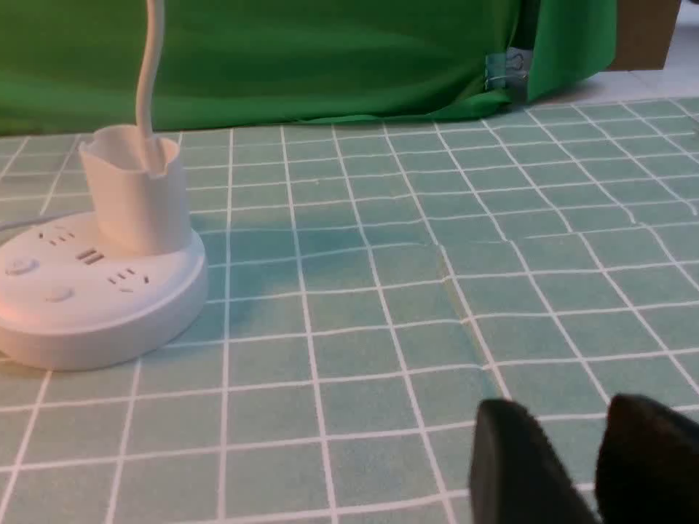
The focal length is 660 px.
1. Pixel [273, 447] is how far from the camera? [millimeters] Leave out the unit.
311
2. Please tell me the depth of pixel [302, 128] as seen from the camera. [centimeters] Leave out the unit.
62.4
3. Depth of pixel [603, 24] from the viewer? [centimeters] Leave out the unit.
66.3
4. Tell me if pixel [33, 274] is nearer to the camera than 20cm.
No
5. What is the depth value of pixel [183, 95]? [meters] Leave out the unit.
0.615
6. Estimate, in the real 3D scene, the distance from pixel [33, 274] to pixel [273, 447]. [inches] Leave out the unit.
7.0
